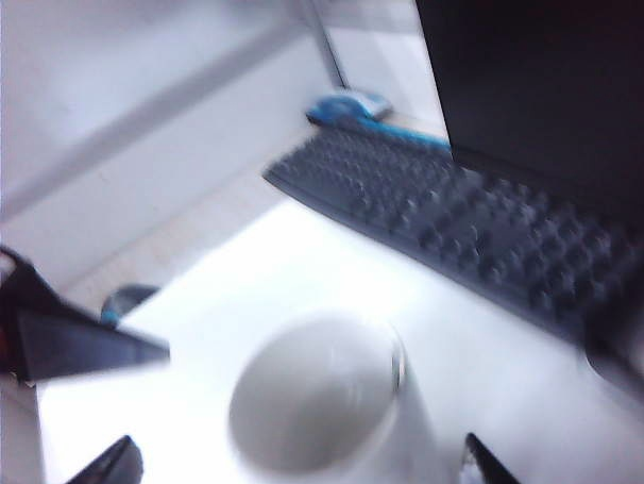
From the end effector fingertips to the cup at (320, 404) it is 0.175 meters.
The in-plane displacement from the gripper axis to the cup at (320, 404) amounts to 0.008 meters left and 0.127 meters down.
